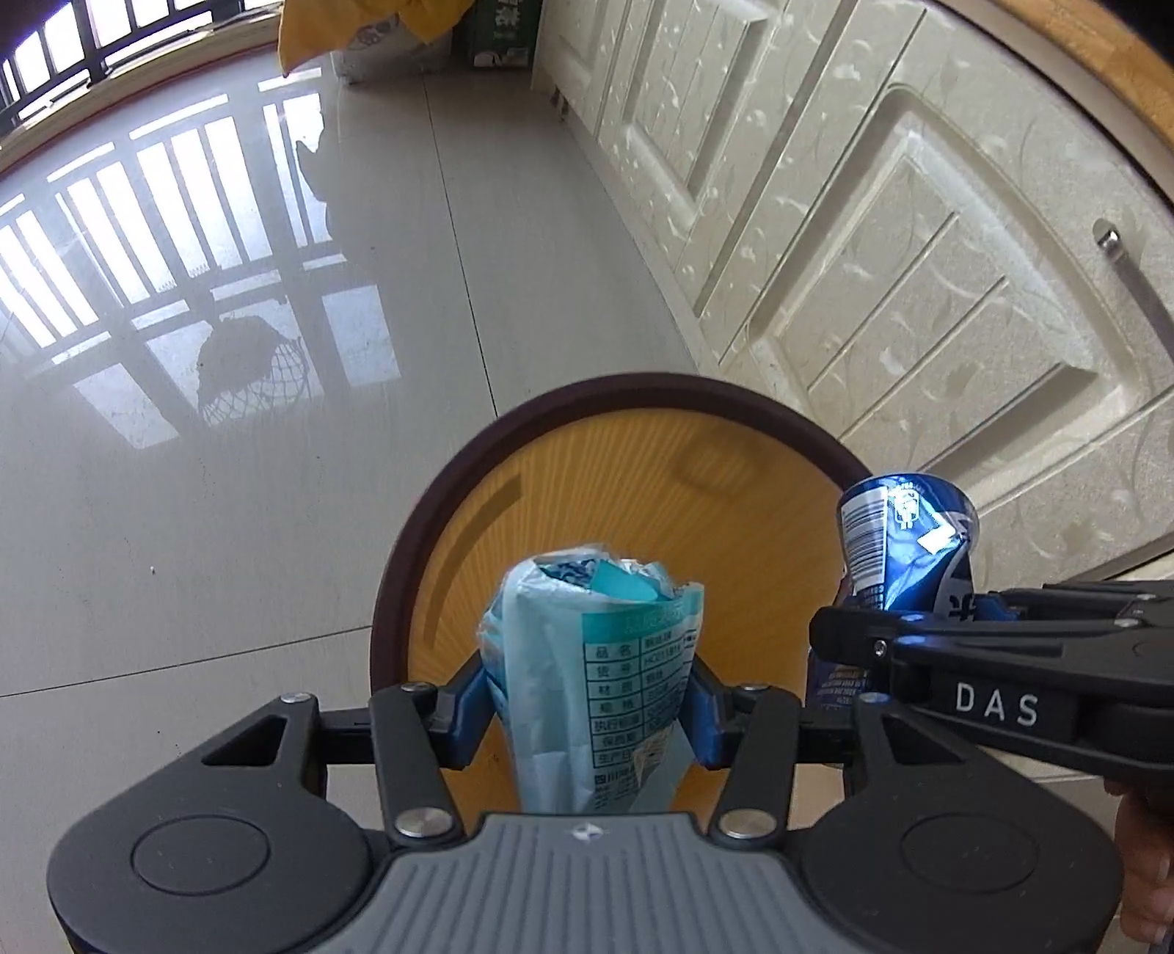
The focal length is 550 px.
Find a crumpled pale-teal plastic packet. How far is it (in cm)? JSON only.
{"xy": [597, 660], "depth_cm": 11.1}
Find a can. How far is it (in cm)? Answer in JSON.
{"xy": [905, 542], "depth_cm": 16.2}
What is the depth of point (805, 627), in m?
0.305
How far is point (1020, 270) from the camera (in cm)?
18.1
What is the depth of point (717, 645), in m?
0.418
